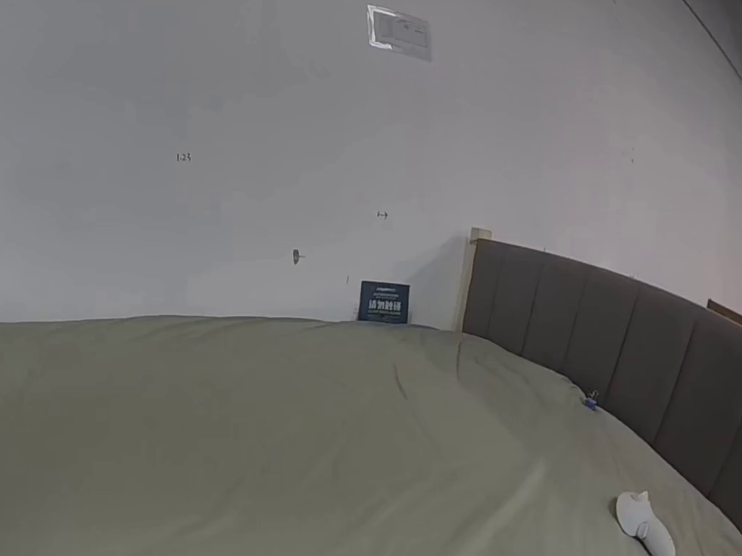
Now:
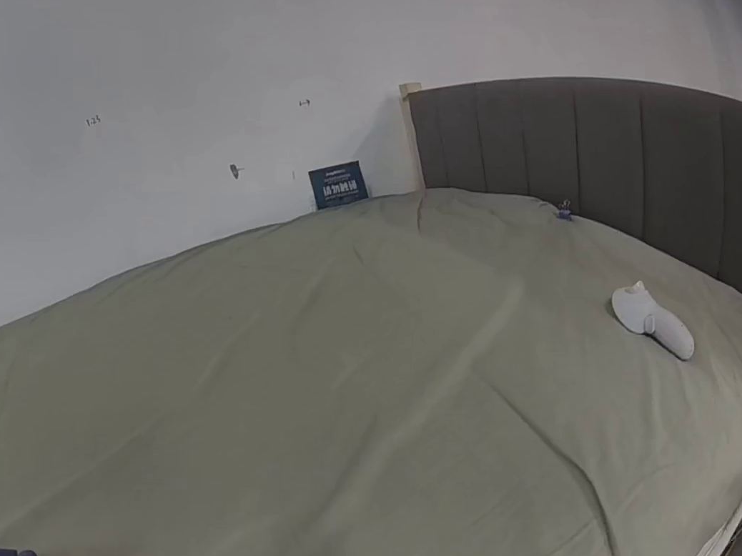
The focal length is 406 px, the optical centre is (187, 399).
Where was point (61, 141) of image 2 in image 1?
[145, 164]
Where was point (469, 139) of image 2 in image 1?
[522, 302]
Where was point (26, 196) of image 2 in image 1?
[90, 205]
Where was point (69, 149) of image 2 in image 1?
[150, 175]
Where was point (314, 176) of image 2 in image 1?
[366, 286]
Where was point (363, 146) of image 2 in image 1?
[419, 273]
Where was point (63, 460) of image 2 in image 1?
[85, 515]
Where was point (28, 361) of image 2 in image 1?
[49, 378]
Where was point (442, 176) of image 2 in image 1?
[482, 326]
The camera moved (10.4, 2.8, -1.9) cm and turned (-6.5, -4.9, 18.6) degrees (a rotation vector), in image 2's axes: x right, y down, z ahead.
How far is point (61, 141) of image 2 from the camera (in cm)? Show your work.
Same point in image 1: (145, 164)
Lens distortion: too large to triangulate
Estimated depth ≈ 99.0 cm
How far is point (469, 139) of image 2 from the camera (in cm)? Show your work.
Same point in image 1: (522, 302)
Lens distortion: too large to triangulate
Estimated depth ≈ 70.9 cm
